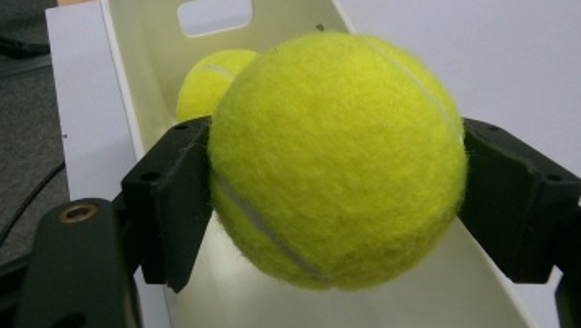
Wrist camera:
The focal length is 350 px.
Input: Is the tennis ball at (337, 161) more distant from the camera than 100 mm?
Output: Nope
Input: How much distance separates the camera from the spot at (124, 43)? [mm] Roughly is fine.
Output: 165
Input: Find the real distance, not the image one, between the tennis ball at (337, 161) and the spot at (21, 187). [mm] Roughly is fine.
Output: 1132
Input: Could you tell me how far apart the spot at (124, 43) and the spot at (272, 322) really are? [mm] Roughly is fine.
Output: 153
Input: How far are the spot at (285, 223) and the spot at (485, 99) from each other? [mm] Roughly is fine.
Output: 231
